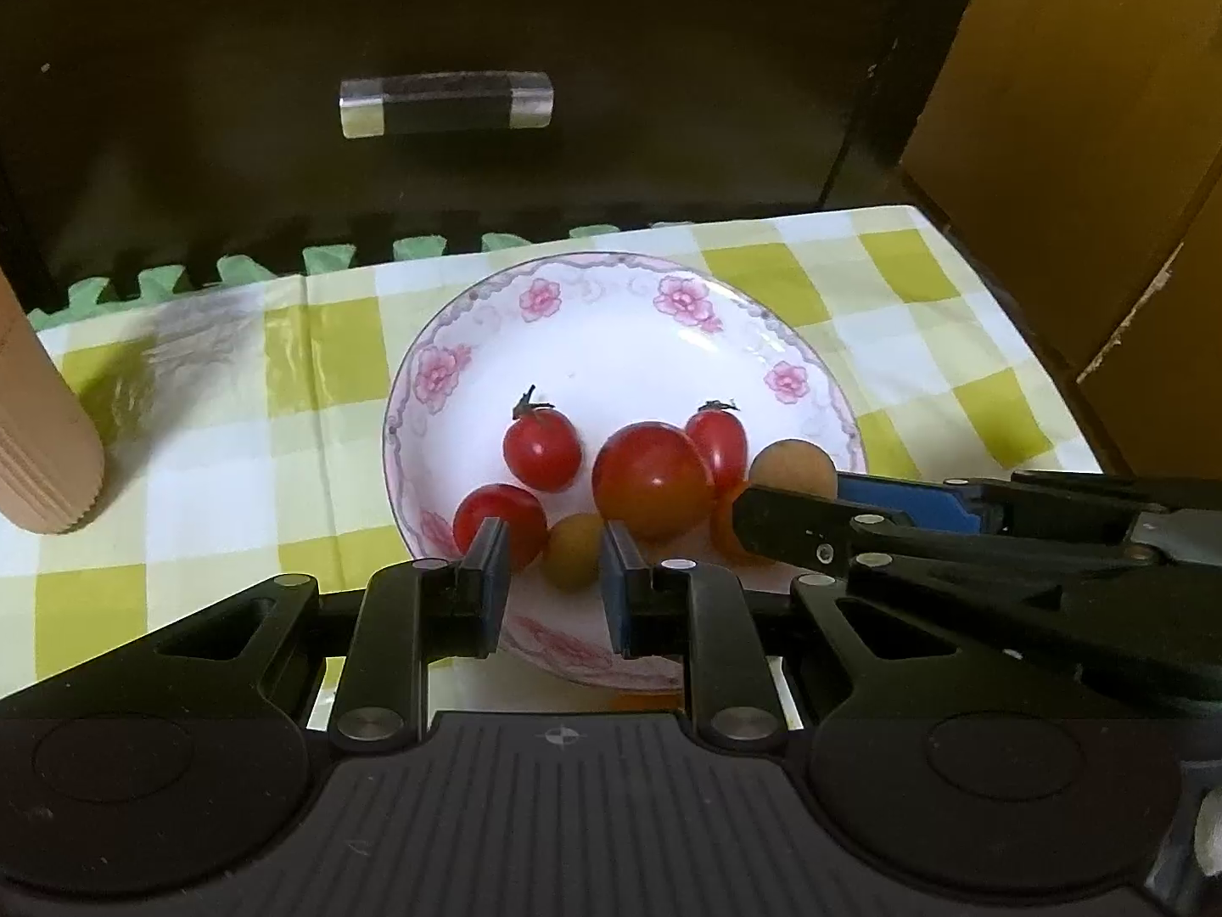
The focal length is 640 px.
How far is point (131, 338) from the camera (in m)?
0.249
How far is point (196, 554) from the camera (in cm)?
20.2
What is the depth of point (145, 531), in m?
0.203
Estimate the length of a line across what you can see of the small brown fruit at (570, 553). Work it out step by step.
Physical span ≈ 2.7 cm
Edge pixels: (567, 593), (574, 515)
Span in pixels = √((574 - 567)² + (593 - 515)²) = 78 px
